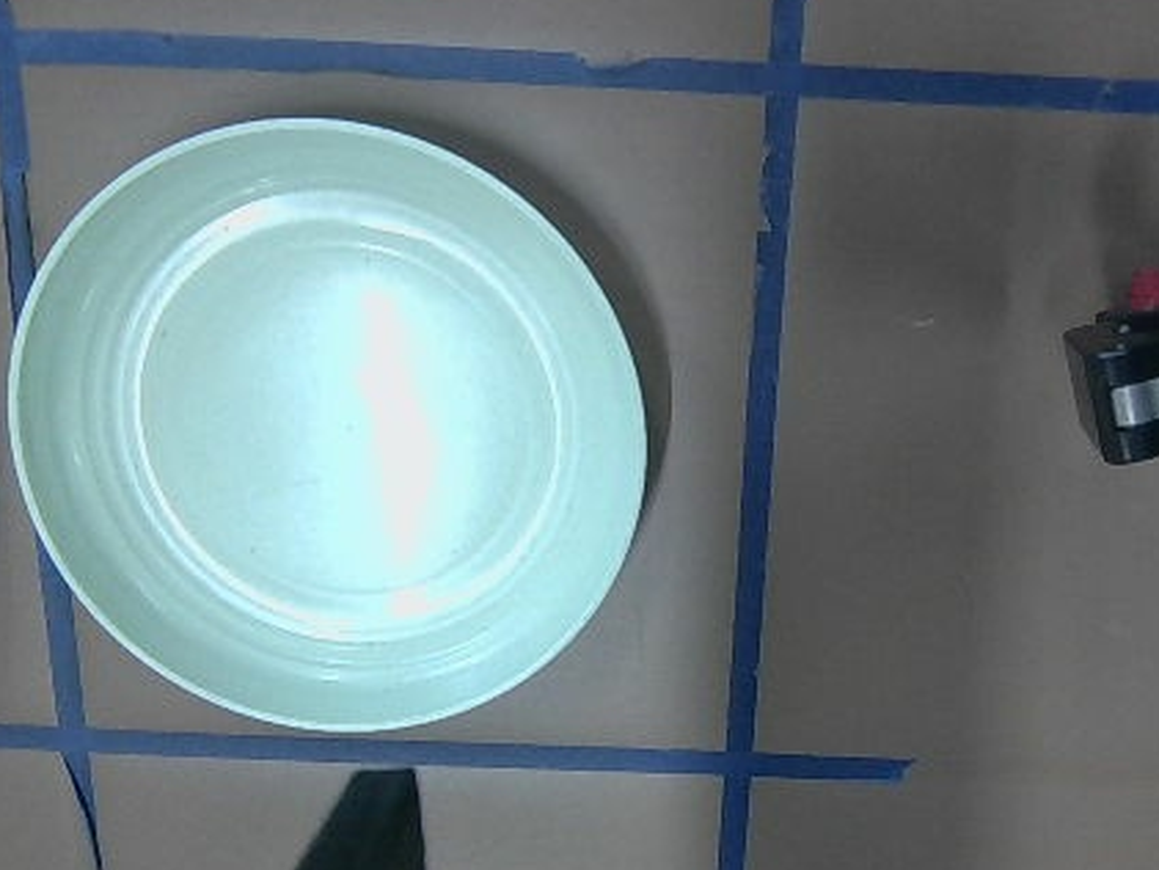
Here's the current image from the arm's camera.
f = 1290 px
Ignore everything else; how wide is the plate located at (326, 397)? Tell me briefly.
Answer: Looks like 19.7cm.
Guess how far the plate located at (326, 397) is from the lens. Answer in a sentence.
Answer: Its depth is about 41.9cm.
